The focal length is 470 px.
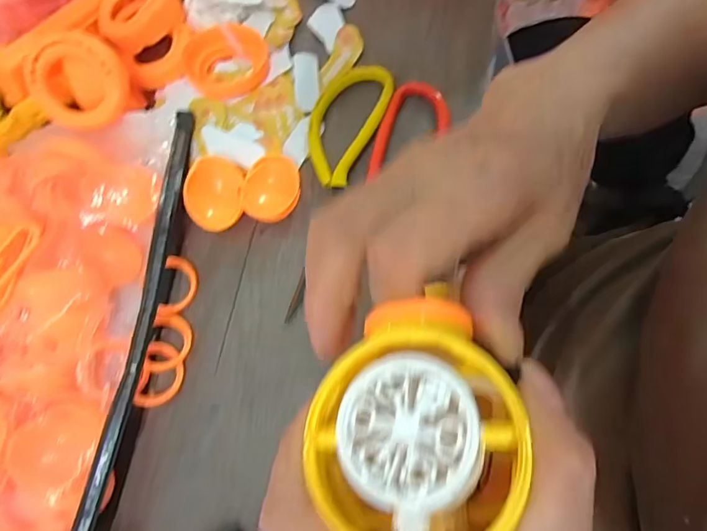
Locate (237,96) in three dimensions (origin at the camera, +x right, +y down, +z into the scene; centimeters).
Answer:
(-8.1, -11.8, 32.8)

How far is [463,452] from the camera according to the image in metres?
0.110

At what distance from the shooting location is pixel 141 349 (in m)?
0.264

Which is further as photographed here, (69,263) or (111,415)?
(69,263)

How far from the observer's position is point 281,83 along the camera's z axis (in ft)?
1.083

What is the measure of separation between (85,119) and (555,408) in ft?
1.041

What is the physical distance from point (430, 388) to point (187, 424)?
205 millimetres

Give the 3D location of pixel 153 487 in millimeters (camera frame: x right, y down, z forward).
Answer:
(-114, 127, 269)

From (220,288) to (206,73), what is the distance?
15.4 cm

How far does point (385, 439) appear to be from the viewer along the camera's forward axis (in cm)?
11.6

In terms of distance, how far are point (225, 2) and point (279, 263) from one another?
0.196 m

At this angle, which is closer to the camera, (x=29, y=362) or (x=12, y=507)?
(x=12, y=507)

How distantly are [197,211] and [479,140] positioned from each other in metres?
0.196

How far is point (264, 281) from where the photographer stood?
29.9 cm

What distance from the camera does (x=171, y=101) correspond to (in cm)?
32.7

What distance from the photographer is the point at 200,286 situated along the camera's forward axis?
0.980ft

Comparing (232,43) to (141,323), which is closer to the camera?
(141,323)

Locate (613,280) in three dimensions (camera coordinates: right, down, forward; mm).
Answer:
(160, 9, 290)

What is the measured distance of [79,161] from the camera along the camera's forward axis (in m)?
0.298

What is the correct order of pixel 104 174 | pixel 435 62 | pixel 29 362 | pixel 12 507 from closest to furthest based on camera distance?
1. pixel 12 507
2. pixel 29 362
3. pixel 104 174
4. pixel 435 62

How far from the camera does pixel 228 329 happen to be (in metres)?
0.293

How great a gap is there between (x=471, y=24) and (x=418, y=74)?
0.053m

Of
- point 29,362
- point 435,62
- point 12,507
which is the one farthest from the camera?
point 435,62
